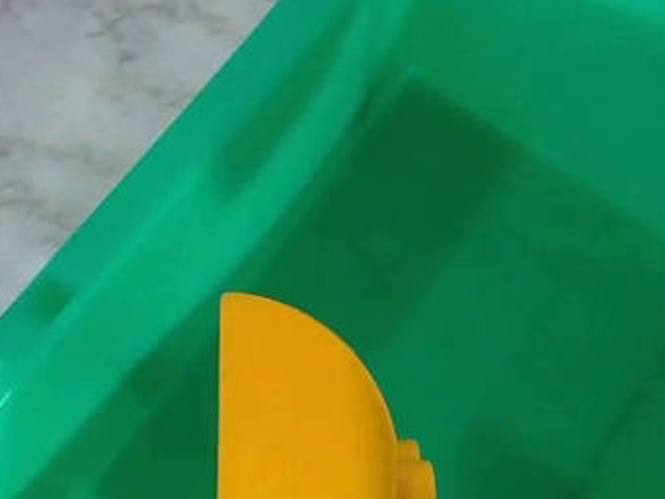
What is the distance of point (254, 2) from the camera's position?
0.231m

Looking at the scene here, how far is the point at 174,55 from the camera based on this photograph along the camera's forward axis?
0.736 feet

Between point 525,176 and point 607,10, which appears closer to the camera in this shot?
point 607,10

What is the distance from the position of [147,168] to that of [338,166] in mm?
88

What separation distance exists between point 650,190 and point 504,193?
37 mm

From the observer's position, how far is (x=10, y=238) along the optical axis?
0.205 meters

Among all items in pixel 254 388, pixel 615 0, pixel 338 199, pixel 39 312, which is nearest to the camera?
pixel 254 388

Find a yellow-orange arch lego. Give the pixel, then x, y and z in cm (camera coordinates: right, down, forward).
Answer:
[295, 464], at (-0.4, 2.2, 7.9)

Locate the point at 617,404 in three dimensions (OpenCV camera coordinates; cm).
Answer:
(7.3, 4.0, 19.5)

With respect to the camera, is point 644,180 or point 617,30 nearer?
point 617,30

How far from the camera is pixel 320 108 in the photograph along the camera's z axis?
16.7cm

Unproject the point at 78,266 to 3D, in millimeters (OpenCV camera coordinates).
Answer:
(-41, 3, 123)

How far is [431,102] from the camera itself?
0.220m

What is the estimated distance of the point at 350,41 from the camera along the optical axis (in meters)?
0.157

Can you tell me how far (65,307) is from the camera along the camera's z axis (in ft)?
0.396

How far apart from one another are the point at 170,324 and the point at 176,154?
4.6 centimetres

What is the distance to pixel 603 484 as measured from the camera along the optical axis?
17.4cm

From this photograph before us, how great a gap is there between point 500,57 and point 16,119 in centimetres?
13.3
